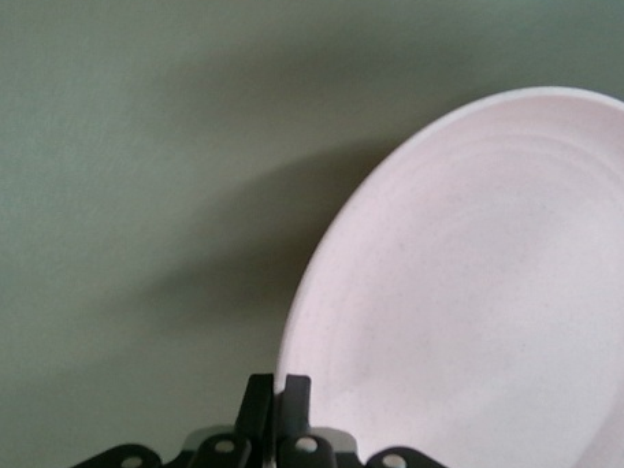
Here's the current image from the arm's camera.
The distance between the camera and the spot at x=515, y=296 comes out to 19 cm.
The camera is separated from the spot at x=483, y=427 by 20 cm.
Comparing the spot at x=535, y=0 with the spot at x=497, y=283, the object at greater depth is the spot at x=535, y=0.
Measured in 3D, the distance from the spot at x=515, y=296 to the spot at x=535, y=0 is 14 cm.
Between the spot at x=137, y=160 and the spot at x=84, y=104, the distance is 3 cm.
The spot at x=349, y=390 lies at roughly 18 cm from the camera.
